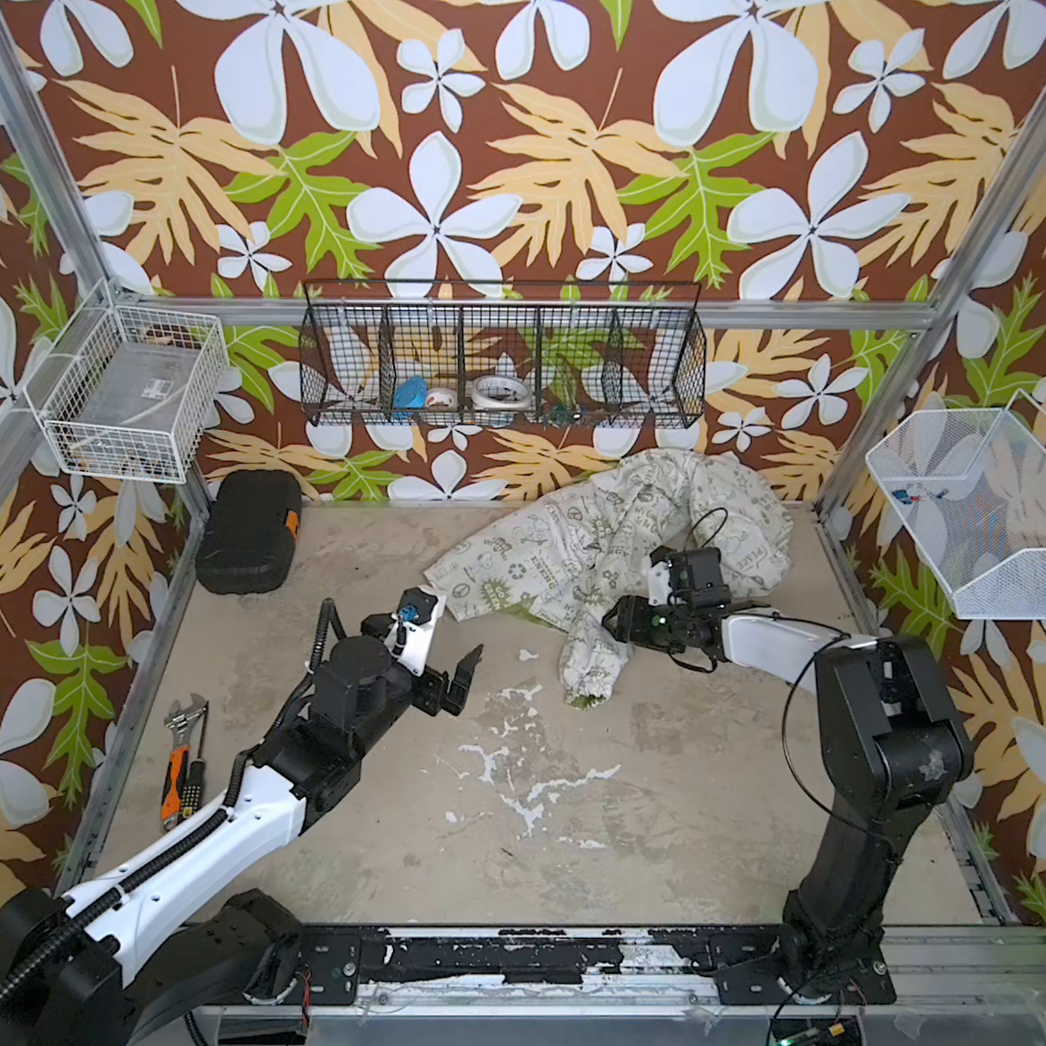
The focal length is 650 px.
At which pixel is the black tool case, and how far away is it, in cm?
(252, 524), 114.4 cm
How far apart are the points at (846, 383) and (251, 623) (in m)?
1.051
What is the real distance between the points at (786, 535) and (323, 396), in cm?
82.4
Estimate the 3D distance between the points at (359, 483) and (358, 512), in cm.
5.8
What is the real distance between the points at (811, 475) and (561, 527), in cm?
51.0
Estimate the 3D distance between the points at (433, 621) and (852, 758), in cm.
39.8
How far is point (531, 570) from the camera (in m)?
1.082
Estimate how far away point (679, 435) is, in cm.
116.2
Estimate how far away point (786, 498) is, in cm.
127.9
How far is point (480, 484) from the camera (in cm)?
124.0
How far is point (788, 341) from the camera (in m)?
1.010
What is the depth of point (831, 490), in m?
1.230
